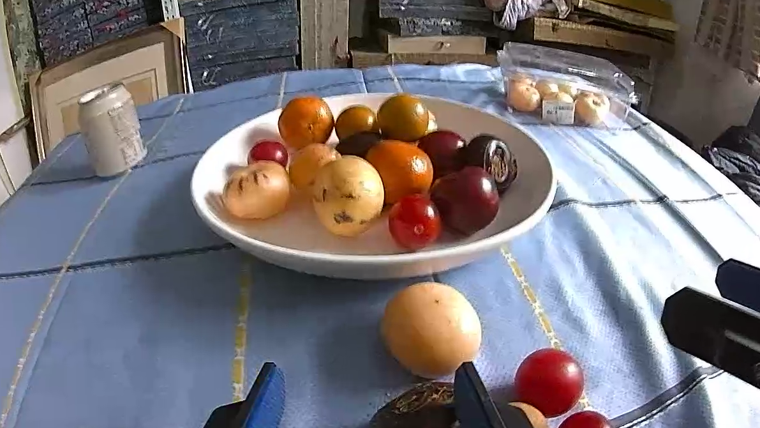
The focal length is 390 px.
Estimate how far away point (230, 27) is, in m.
1.058
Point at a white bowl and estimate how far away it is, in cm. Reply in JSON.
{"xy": [266, 245], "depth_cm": 18.5}
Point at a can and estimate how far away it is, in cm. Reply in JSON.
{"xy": [112, 131], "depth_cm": 31.0}
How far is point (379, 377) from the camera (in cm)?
17.5
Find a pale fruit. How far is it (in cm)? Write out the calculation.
Location: (430, 326)
Edges: (391, 354), (470, 303)
Apparent size = sqrt((470 - 391)^2 + (354 - 303)^2) = 94 px
Actual size ≈ 4.1 cm
Distance = focal length * actual size / apparent size = 390 * 4.1 / 94 = 17.0 cm
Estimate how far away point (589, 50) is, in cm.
110.9
